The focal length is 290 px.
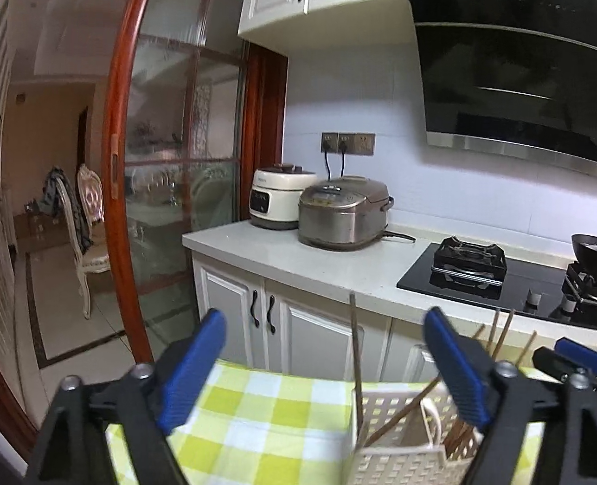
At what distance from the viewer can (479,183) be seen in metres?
0.90

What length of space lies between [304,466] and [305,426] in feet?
0.24

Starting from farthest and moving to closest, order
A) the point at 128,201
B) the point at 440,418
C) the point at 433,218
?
the point at 433,218 → the point at 128,201 → the point at 440,418

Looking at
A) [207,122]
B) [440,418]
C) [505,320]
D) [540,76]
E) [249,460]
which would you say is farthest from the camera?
[207,122]

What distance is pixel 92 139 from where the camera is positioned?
331.7 centimetres

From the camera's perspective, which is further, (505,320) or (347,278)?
(347,278)

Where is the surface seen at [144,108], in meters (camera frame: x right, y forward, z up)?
(-0.601, 0.892, 0.499)

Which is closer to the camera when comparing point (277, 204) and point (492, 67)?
point (492, 67)

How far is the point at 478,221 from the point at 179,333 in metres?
1.42

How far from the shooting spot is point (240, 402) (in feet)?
1.35

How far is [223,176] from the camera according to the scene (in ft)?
4.42

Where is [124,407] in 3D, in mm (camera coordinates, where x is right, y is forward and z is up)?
(-49, 58, -45)

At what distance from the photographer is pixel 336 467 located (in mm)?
294

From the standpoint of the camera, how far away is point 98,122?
3.16 m

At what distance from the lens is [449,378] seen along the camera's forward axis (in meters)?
0.08

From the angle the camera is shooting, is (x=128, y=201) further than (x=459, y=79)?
Yes

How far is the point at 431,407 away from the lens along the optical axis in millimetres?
248

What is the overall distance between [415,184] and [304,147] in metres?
0.56

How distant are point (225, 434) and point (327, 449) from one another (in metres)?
0.15

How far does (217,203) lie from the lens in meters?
1.36

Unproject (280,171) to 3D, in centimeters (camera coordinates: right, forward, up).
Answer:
(-7.4, 110.8, 28.1)

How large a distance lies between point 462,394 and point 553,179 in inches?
43.86

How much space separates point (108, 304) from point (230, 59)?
6.606 ft
